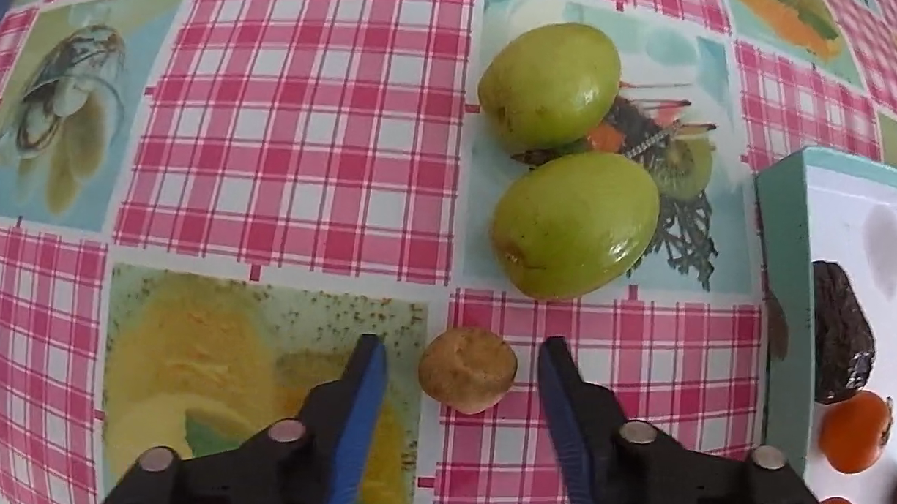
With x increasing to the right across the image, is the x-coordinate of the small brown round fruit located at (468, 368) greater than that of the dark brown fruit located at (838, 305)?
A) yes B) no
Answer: B
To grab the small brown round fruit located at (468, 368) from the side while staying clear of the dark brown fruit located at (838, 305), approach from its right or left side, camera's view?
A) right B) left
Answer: B
